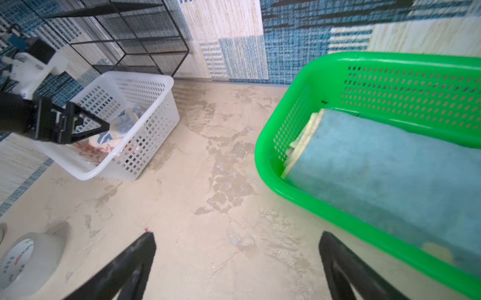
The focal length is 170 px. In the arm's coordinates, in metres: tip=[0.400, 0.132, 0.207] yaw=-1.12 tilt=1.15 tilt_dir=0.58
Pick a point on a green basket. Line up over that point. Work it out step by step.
Green basket: pixel (270, 155)
Going straight down, the gripper lands at: (272, 270)
Error right in the image ≈ 0.023 m
Error up in the image ≈ 0.123 m
Image right, in the arm's axes = (cos(yaw), sin(yaw)) = (cos(-1.12), sin(-1.12)) = (0.436, -0.900)
Image up, in the arm's axes = (-sin(yaw), cos(yaw)) = (0.900, 0.436)
Move = error right × image right + error up × image up = 0.023 × (0.436, -0.900) + 0.123 × (0.900, 0.436) = (0.121, 0.033) m
New position = tip + move = (0.400, 0.132) + (0.121, 0.033) = (0.521, 0.165) m
Length of the move = √(0.121² + 0.033²) = 0.125 m
Lined up to begin with (within 0.02 m)? 0.125 ≥ 0.02, so no
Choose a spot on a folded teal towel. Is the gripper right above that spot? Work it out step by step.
Folded teal towel: pixel (377, 169)
Going straight down, the gripper lands at: (272, 270)
Error right in the image ≈ 0.159 m
Error up in the image ≈ 0.099 m
Image right, in the arm's axes = (cos(yaw), sin(yaw)) = (cos(-1.12), sin(-1.12)) = (0.436, -0.900)
Image up, in the arm's axes = (-sin(yaw), cos(yaw)) = (0.900, 0.436)
Move = error right × image right + error up × image up = 0.159 × (0.436, -0.900) + 0.099 × (0.900, 0.436) = (0.158, -0.100) m
New position = tip + move = (0.400, 0.132) + (0.158, -0.100) = (0.558, 0.032) m
Length of the move = √(0.158² + (-0.100)²) = 0.187 m
Lined up (within 0.02 m)? 0.187 ≥ 0.02, so no
